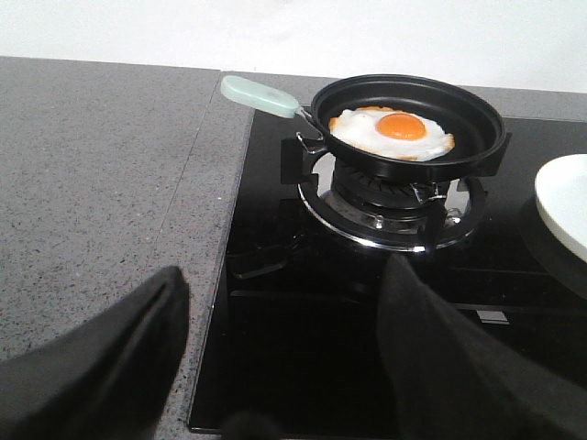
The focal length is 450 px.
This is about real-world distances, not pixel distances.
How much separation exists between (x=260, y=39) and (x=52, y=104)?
0.932 feet

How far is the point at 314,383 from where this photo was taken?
11.28 inches

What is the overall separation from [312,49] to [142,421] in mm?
614

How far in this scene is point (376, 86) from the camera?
1.494ft

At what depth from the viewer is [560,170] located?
1.491 ft

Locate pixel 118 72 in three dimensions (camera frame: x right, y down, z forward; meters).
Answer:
(-0.248, -0.179, 0.639)

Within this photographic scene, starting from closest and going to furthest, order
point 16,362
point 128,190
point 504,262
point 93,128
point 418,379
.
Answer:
point 16,362
point 418,379
point 504,262
point 128,190
point 93,128

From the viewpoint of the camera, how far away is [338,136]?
38.6cm

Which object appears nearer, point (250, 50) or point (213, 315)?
point (213, 315)

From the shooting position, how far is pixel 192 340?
0.310m

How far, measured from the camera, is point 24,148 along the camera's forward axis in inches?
18.97

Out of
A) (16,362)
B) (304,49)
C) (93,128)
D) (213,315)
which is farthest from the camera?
(304,49)

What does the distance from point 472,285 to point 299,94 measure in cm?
36.0

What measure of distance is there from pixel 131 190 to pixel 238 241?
0.130 meters

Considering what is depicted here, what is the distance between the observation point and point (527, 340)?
1.045ft

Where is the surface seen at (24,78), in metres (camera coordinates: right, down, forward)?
(-0.363, -0.163, 0.611)

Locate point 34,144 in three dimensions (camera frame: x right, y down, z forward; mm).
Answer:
(-280, -60, 489)

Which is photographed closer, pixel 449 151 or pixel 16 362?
pixel 16 362

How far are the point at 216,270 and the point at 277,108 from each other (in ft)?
0.455

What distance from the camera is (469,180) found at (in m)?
0.447

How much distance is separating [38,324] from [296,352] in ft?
0.595

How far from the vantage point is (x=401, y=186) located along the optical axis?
385mm
